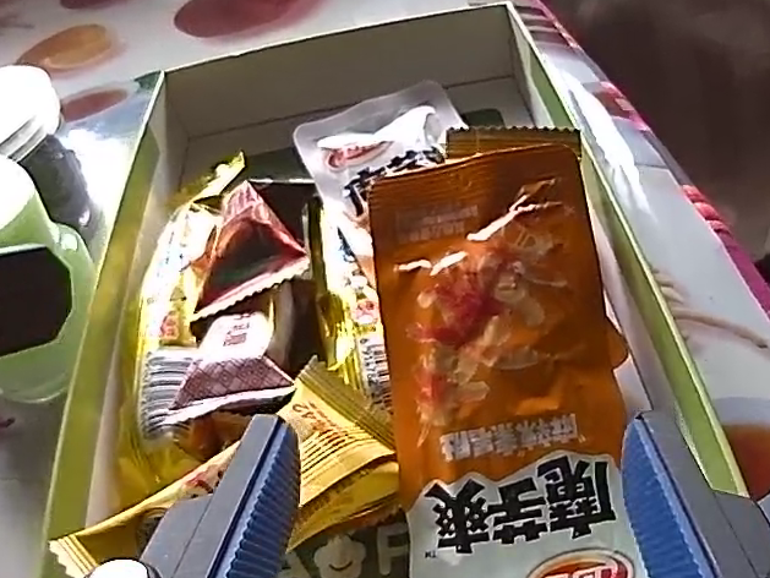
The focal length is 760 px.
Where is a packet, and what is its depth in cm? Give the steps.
Pixel: (489, 266)
Endpoints: (394, 411), (615, 380)
Span in the image = sqrt((615 - 394)^2 + (411 - 380)^2) = 223 px
True span: about 5.0 cm
Depth = focal length * true span / span in the image = 760 * 5.0 / 223 = 17.0 cm
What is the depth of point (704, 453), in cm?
14.9
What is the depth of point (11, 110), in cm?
23.8
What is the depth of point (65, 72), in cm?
39.1
